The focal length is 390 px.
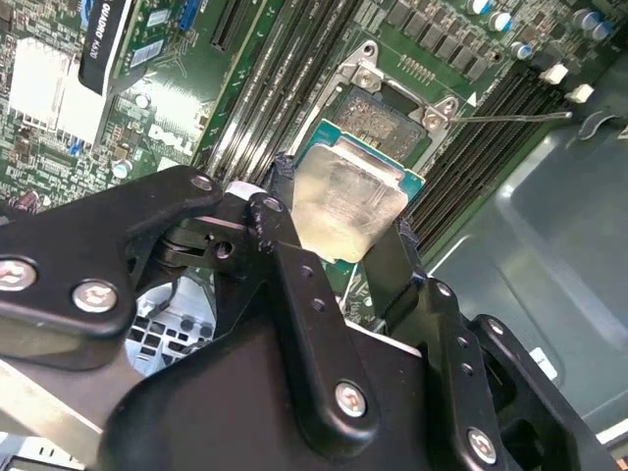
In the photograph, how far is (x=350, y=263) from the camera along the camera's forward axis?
161mm

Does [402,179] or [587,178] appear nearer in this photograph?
[402,179]

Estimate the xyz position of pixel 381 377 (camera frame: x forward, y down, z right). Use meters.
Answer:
(0.079, 0.029, 0.014)

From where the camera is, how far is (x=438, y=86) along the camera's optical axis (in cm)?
21.2

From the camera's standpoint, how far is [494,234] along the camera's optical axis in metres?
0.238

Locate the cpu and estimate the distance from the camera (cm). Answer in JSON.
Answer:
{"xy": [348, 201], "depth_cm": 14.2}

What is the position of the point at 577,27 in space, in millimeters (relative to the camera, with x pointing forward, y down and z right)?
(197, -106, 136)

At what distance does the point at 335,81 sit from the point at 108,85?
0.368 ft

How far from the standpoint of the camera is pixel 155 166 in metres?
0.234

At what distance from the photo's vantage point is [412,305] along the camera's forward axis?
11.7 cm

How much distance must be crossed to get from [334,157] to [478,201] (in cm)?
15.6

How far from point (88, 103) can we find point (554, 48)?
24.4 cm

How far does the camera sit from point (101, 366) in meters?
0.060

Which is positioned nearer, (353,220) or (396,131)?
(353,220)

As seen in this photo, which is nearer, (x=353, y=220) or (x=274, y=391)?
(x=274, y=391)

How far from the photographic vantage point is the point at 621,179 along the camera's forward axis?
0.602ft

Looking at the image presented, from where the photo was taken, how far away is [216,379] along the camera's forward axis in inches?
2.42

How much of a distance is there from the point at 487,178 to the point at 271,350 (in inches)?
8.28
